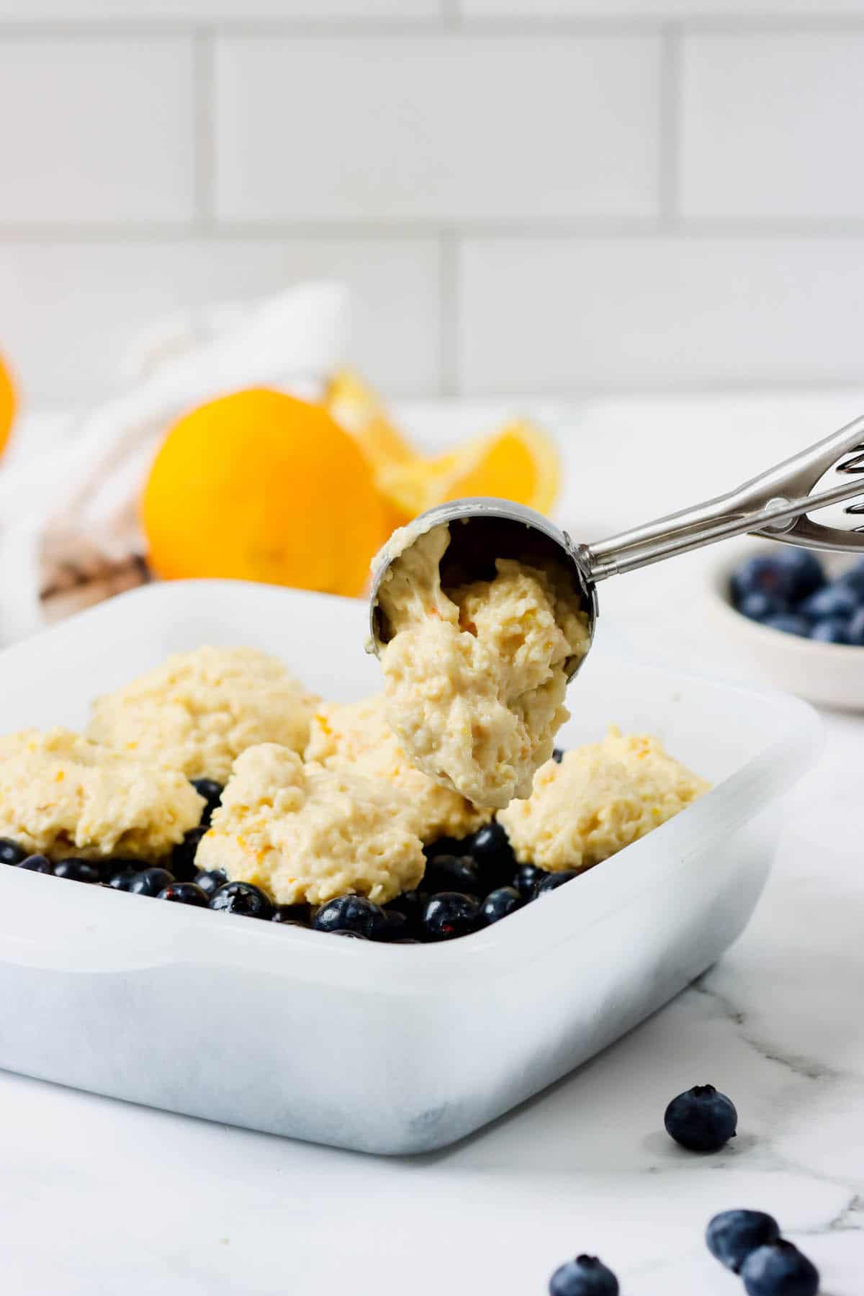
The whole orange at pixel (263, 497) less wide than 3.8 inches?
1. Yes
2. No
1.

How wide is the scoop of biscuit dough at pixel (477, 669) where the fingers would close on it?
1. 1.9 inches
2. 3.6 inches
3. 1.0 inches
1.

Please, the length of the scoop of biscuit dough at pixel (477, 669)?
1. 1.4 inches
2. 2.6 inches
2.

